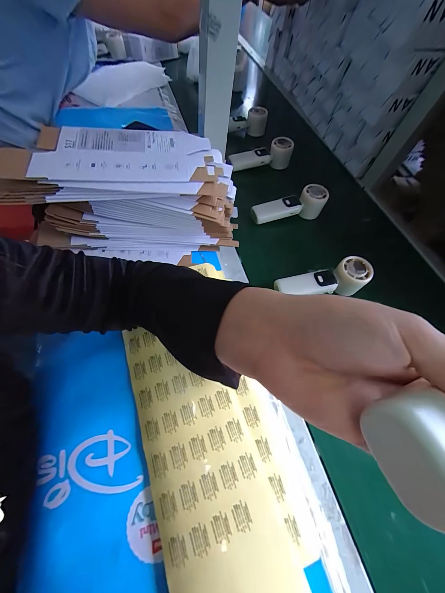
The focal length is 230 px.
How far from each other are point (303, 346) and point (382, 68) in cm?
68.3

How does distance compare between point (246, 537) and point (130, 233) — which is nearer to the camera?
point (246, 537)

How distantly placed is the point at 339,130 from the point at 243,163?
0.32 m

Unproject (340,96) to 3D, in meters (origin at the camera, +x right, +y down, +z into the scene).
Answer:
(0.319, -0.543, 0.615)

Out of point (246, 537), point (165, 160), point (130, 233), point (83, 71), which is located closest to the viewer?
point (246, 537)

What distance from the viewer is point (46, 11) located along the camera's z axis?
0.49m

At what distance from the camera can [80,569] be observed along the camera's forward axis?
0.744ft

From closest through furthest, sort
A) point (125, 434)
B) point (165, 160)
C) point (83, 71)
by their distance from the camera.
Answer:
1. point (125, 434)
2. point (165, 160)
3. point (83, 71)

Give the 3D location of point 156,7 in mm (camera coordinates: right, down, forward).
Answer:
(-165, -720, 563)

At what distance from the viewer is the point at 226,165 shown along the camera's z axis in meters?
0.38

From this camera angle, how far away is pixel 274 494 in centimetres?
24.5

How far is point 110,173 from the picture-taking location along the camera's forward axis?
30.1cm

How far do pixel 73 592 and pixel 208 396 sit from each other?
0.706 feet

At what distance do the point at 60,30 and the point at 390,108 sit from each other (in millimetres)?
759

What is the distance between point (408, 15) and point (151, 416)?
2.483ft

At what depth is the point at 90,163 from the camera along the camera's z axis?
300mm

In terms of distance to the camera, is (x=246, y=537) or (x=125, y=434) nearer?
(x=246, y=537)

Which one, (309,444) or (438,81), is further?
(438,81)

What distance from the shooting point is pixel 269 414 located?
0.29 metres

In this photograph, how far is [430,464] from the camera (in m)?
0.07

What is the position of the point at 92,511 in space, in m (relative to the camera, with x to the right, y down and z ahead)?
(-0.138, 0.229, 0.242)

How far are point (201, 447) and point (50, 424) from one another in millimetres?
181

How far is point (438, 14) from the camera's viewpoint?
1.204ft
